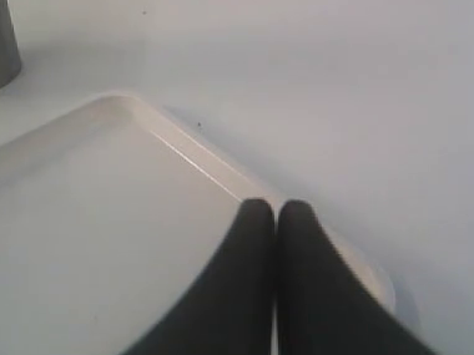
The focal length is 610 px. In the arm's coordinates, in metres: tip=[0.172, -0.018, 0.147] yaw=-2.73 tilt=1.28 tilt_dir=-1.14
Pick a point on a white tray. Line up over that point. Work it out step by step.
White tray: pixel (23, 267)
Spot straight below the gripper: below the picture
Error right in the picture ≈ -0.131 m
Error up in the picture ≈ 0.122 m
Picture right, in the arm's axes = (cos(yaw), sin(yaw)) = (cos(-2.73), sin(-2.73)) = (-0.916, -0.400)
Picture up, in the arm's axes = (-sin(yaw), cos(yaw)) = (0.400, -0.916)
Move = error right × picture right + error up × picture up = -0.131 × (-0.916, -0.400) + 0.122 × (0.400, -0.916) = (0.169, -0.059) m
Target = tip + move = (0.172, -0.018) + (0.169, -0.059) = (0.341, -0.077) m
Distance to move = √(0.169² + (-0.059)²) = 0.179 m
Lined up to begin with (within 0.02 m)? 0.179 ≥ 0.02, so no
